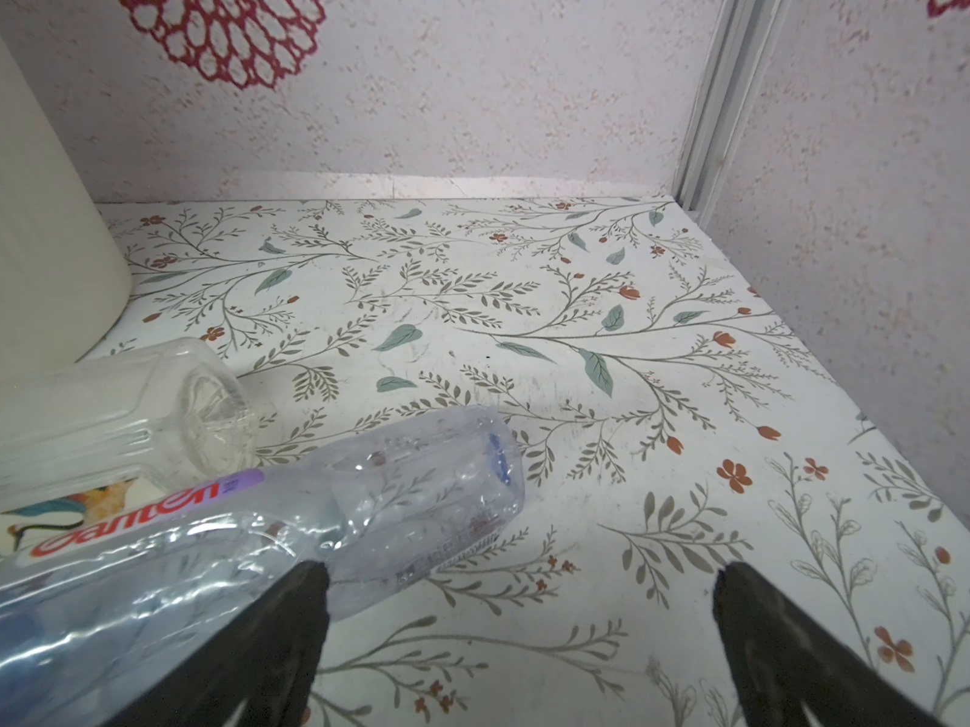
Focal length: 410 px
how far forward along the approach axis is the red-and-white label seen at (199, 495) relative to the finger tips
0.037 m
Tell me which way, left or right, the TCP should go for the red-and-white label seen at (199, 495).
left
